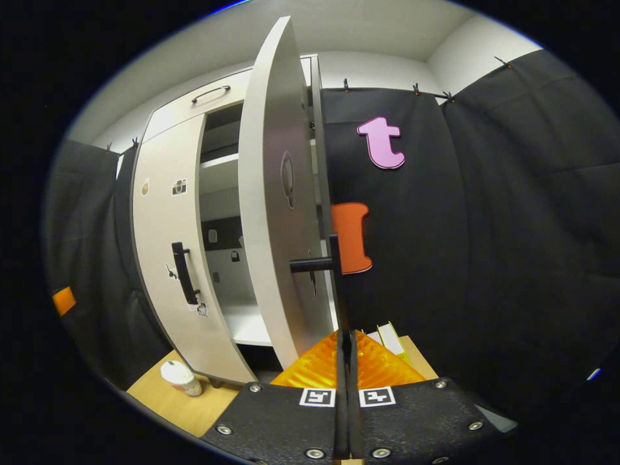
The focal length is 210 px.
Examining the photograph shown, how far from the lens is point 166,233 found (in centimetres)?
27.6

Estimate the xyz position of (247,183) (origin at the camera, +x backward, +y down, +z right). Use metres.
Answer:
(-0.105, -0.029, -0.034)

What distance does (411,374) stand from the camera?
0.214 ft

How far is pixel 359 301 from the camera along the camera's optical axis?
0.58 m

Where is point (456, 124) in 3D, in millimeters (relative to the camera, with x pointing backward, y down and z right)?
(-562, -503, 552)

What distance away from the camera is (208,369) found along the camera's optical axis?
32.6 cm

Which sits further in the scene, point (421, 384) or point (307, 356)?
point (307, 356)

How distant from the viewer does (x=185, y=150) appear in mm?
264

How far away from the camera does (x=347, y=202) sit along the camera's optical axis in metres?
0.55

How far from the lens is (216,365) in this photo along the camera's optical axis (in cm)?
31.9

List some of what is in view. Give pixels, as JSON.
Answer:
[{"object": "white cup", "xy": [181, 378]}]

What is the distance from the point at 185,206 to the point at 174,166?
0.08m

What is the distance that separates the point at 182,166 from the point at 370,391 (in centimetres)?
35.9

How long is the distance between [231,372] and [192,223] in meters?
0.35

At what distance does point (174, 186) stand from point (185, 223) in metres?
0.07

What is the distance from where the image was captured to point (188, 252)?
0.890 feet
